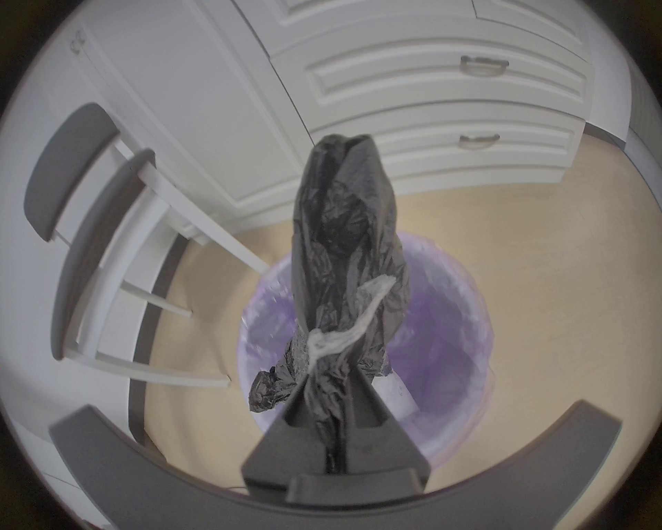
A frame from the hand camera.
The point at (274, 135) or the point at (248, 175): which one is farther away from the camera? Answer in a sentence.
Comparing the point at (274, 135) with the point at (248, 175), the object at greater depth is the point at (248, 175).
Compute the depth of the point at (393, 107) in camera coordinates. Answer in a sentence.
The point at (393, 107) is at a depth of 11.0 inches.
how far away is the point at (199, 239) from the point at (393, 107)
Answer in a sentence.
Taking depth into account, the point at (393, 107) and the point at (199, 239) are 38.1 inches apart.
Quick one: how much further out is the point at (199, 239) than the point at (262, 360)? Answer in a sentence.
The extra depth of the point at (199, 239) over the point at (262, 360) is 24.1 inches.
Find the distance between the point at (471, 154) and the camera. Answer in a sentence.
The z-distance from the camera to the point at (471, 154) is 13.2 inches.
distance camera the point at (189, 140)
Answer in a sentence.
Relative to the camera, the point at (189, 140) sits at a depth of 13.3 inches.
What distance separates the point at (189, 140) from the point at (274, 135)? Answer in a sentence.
The point at (274, 135) lies at a distance from the point at (189, 140) of about 9.8 inches.
